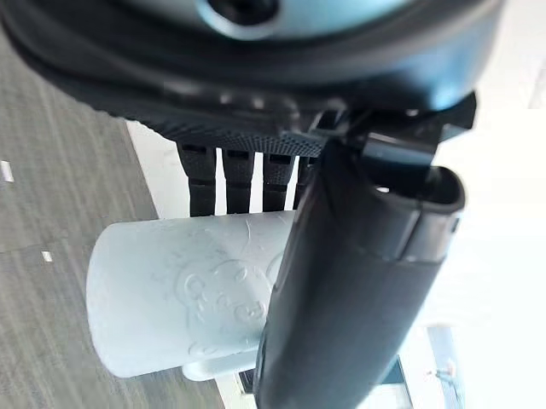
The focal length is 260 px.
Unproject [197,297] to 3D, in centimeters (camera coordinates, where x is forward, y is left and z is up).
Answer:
(10.0, 3.3, -3.2)

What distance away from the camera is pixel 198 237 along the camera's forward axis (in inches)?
4.43

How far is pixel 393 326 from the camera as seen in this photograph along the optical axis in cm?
5.7

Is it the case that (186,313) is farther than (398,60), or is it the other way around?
(186,313)

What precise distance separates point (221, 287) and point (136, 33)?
0.08 metres

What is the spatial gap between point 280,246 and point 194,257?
0.04 meters

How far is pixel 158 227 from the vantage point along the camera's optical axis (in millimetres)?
115

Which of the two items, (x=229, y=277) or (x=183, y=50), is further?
(x=229, y=277)

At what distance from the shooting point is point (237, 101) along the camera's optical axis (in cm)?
5.0

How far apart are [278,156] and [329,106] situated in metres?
0.07

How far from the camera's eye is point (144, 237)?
0.11 m

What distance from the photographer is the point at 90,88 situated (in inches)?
1.92

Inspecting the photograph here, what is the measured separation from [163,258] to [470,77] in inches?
4.33

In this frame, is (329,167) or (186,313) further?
(186,313)

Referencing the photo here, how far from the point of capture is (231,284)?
10.3 centimetres

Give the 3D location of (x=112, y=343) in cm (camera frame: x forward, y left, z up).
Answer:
(9.5, 6.3, -4.7)

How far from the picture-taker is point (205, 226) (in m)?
0.12

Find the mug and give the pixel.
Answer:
(183, 303)
